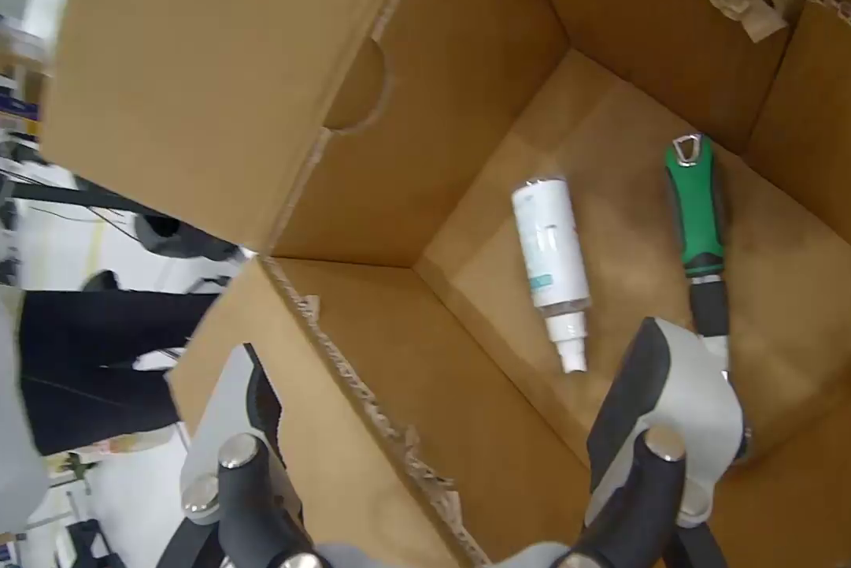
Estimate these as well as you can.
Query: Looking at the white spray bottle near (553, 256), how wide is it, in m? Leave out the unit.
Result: 0.04
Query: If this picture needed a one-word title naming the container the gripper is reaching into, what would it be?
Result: Box
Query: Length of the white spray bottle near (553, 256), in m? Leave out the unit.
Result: 0.14
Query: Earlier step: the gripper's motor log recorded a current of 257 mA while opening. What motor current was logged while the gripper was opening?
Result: The logged motor current was 257 mA.
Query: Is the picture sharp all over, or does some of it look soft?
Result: The picture looks a bit soft overall, especially in the background on the left.
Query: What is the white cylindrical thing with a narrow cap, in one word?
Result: Bottle
